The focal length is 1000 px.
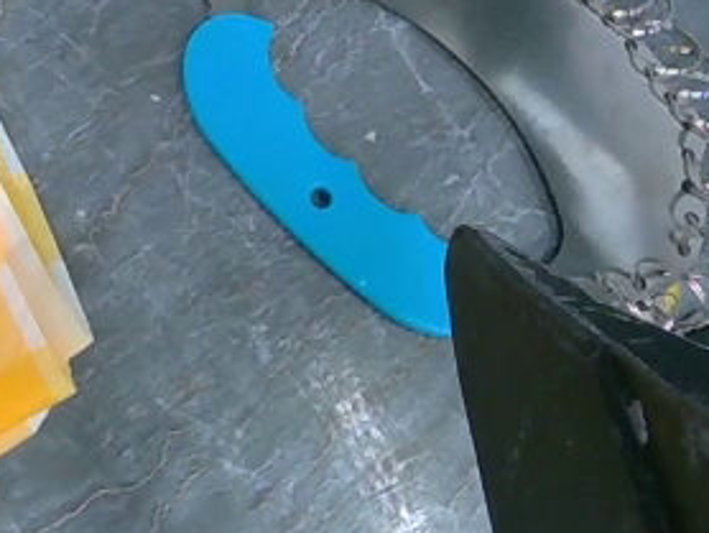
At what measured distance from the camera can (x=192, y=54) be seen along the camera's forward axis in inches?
10.87

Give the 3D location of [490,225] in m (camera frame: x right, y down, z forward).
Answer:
(0.038, -0.012, 0.295)

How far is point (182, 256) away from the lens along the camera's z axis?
0.269m

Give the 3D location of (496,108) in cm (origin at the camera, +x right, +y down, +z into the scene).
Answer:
(4.1, -4.7, 30.2)

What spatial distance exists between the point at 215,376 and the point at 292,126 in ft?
0.236

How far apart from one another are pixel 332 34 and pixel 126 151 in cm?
7.1

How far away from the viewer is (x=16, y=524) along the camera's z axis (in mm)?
248

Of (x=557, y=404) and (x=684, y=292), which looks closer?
(x=557, y=404)

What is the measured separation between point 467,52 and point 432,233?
58mm

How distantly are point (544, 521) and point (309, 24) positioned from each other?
7.88 inches

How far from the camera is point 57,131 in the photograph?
265 millimetres

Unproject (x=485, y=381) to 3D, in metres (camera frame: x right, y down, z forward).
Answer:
(0.017, 0.015, 0.140)

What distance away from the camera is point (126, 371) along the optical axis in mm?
261

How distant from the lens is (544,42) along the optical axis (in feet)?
1.015

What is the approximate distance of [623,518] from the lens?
0.099m

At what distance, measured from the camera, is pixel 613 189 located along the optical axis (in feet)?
1.006

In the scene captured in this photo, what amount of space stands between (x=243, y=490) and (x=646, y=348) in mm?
169

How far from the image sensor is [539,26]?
12.20 inches

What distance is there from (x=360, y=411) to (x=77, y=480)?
0.076 m
